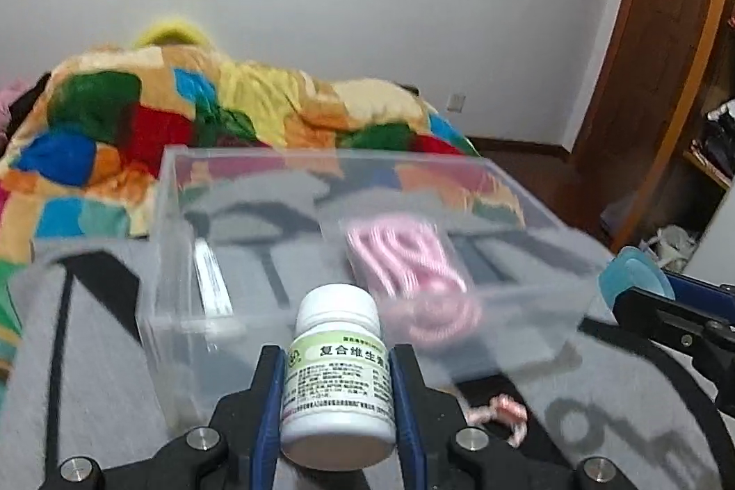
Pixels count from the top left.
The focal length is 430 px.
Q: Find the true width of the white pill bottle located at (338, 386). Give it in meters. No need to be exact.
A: About 0.03 meters
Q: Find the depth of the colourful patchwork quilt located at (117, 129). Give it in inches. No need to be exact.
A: About 23 inches
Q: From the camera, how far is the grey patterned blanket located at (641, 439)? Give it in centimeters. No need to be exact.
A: About 20 centimeters
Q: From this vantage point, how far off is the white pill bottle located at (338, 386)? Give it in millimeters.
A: About 95 millimeters
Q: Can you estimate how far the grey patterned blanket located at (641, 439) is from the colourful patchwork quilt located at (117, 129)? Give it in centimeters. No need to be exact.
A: About 73 centimeters
